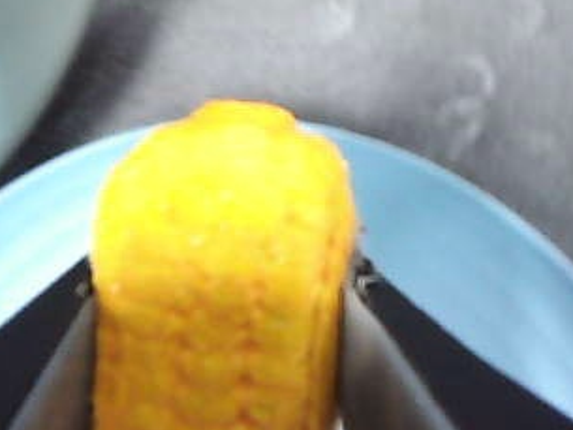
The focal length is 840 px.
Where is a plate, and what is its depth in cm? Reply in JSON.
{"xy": [487, 275], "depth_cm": 19.7}
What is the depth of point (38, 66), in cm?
21.1
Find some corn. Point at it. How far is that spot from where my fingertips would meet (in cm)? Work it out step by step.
Where the fingertips would meet: at (219, 275), depth ~ 13.4 cm
Corn: at (224, 235), depth ~ 10.6 cm
Forward = object depth - fingertip depth = 10.6 - 13.4 = -2.8 cm
Right of the fingertips ~ 0.1 cm
Down from the fingertips ~ -1.0 cm
Distance = sqrt(forward**2 + right**2 + down**2) = sqrt((-2.8)**2 + 0.1**2 + (-1.0)**2) = 3.0 cm
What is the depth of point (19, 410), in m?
0.085
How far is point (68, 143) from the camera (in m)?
0.244
